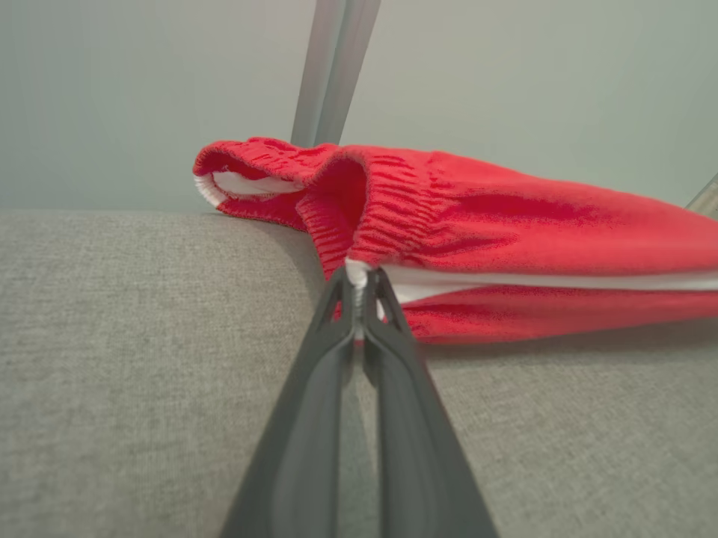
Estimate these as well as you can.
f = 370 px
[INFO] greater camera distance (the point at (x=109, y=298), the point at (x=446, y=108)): the point at (x=446, y=108)
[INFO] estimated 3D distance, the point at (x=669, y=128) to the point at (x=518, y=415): 80.3 cm
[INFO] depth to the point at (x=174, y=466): 7.8 cm
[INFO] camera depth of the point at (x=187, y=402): 8.9 cm
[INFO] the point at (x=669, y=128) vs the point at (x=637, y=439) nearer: the point at (x=637, y=439)
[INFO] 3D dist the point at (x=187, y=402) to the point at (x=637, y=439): 14.2 cm
